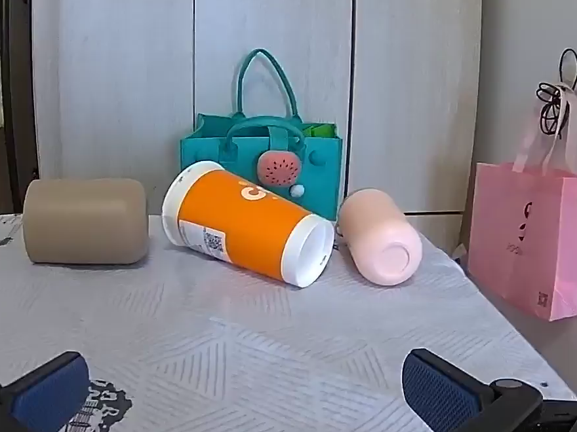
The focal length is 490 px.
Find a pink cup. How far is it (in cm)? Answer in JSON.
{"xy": [385, 245], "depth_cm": 39.0}
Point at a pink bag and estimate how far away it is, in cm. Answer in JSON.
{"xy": [526, 224], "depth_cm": 85.2}
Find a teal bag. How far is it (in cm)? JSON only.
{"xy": [235, 141], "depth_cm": 87.4}
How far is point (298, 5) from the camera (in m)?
0.977
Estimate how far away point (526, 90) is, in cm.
93.7
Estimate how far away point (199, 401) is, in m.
0.263
